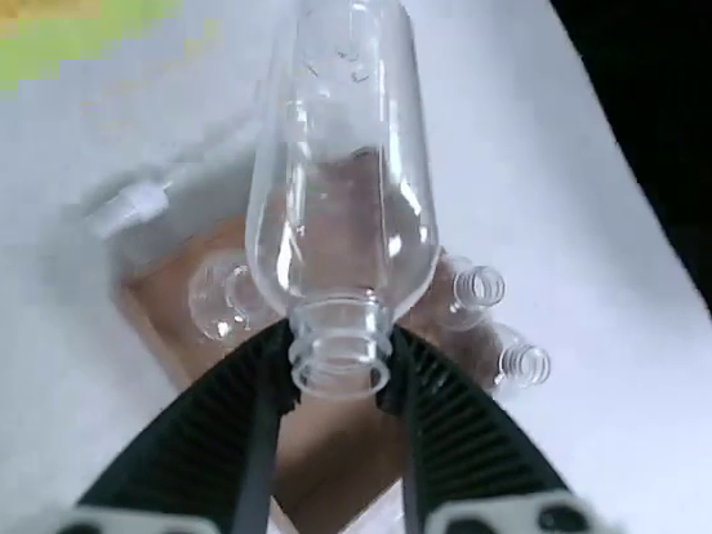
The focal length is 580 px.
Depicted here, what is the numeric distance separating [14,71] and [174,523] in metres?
0.301

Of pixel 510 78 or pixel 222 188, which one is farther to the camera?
pixel 510 78

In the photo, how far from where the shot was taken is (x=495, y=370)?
10.82 inches

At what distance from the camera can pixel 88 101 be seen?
12.30 inches

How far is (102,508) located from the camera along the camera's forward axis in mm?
80

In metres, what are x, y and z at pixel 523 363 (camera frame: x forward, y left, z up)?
(0.260, -0.076, -0.044)

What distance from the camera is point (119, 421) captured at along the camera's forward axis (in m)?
0.296

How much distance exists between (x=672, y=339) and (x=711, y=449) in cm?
9.0

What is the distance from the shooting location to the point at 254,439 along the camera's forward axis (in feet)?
0.321

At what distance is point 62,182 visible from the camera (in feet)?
0.992

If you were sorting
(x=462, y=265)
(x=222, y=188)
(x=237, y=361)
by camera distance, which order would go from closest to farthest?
(x=237, y=361), (x=462, y=265), (x=222, y=188)

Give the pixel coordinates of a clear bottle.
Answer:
(343, 176)

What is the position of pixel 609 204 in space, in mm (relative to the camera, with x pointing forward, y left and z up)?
(424, -188, 46)

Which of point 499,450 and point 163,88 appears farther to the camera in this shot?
point 163,88

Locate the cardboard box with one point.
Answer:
(160, 321)

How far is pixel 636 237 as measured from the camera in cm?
42.9

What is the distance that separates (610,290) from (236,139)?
279 mm

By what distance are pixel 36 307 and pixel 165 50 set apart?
153mm

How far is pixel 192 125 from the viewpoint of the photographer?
32.9 cm
